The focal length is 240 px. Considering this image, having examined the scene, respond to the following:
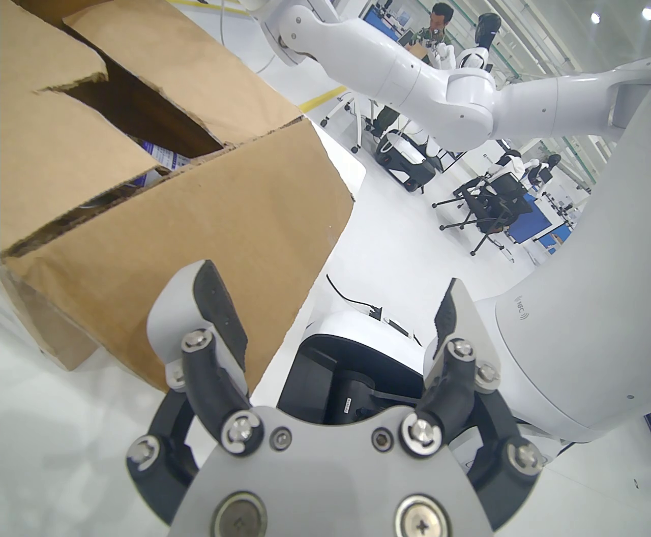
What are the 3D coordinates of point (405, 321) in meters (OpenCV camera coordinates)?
(0.477, 0.343, 1.588)

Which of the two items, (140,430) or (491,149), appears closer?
(140,430)

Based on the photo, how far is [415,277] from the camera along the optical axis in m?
1.939

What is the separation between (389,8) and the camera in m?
4.388

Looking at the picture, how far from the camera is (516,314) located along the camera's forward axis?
0.316 meters

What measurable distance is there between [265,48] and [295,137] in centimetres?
340.1

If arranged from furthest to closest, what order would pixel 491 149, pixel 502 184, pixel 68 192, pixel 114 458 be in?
1. pixel 491 149
2. pixel 502 184
3. pixel 114 458
4. pixel 68 192

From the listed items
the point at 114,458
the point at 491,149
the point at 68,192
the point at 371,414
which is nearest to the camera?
the point at 68,192

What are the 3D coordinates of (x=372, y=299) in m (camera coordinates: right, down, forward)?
(0.251, 0.194, 1.525)

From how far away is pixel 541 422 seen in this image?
0.937 ft

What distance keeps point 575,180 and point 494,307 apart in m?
6.131

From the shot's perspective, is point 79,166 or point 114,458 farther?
point 114,458

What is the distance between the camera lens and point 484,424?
7.3 cm

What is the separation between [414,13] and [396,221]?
209.18 inches

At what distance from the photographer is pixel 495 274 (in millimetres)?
2993

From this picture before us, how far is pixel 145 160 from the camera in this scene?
4.93 inches

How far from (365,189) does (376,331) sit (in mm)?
1717

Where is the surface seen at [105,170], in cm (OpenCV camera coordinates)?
(-10.8, -4.7, 11.0)

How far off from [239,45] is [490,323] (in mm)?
3239

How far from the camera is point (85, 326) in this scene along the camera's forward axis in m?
0.089

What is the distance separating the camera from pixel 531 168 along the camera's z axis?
12.290ft

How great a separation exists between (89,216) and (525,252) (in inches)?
219.34

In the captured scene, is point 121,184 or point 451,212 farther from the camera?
point 451,212
